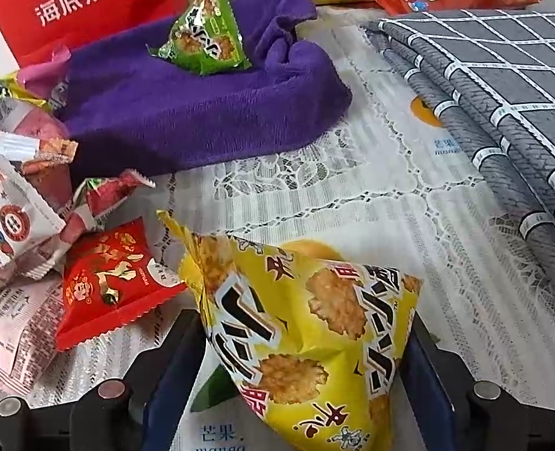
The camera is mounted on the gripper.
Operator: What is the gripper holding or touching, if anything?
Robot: The gripper has a yellow snack packet between its two black fingers.
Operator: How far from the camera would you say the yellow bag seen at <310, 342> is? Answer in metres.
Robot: about 0.084m
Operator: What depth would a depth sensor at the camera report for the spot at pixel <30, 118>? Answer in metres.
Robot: about 0.144m
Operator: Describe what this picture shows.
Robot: A black two-fingered gripper is at a yellow snack packet over a table with a white lace-patterned cover, with other colourful snack packets, a purple towel and a folded grey checked cloth around it.
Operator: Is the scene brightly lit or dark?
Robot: Bright
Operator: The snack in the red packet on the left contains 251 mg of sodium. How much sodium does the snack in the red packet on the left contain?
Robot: The snack in the red packet contains 251 mg of sodium.
